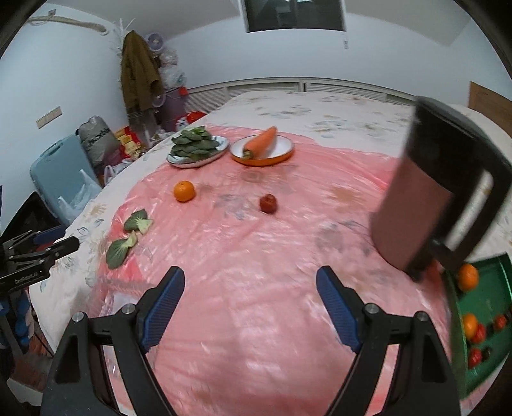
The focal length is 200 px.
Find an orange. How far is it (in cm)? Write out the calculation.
Location: (184, 189)
Edges: (180, 181), (187, 201)
Span in the image = √((187 − 180)² + (201 − 181)²) = 21 px
True span ≈ 4.4 cm
Depth = focal length × true span ÷ span in the image = 200 × 4.4 ÷ 21 = 41.9 cm
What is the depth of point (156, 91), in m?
1.40
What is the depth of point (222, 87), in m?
1.77
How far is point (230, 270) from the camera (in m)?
0.26
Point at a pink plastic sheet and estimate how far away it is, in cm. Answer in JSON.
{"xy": [249, 343], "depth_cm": 18.1}
